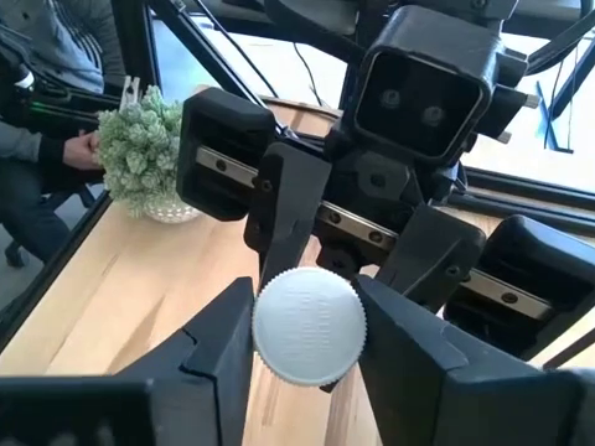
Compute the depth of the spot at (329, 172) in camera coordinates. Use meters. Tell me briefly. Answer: The spot at (329, 172) lies at roughly 0.170 m from the camera.
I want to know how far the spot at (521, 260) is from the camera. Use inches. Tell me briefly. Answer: Along the camera's viewing axis, the spot at (521, 260) is 6.6 in out.
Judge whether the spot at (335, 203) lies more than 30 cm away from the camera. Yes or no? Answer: No.
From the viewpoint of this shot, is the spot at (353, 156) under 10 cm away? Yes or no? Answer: No.
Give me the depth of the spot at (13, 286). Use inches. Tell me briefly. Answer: The distance between the lens and the spot at (13, 286) is 51.2 in.
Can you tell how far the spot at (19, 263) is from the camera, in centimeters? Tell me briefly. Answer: Measured from the camera, the spot at (19, 263) is 132.4 cm away.
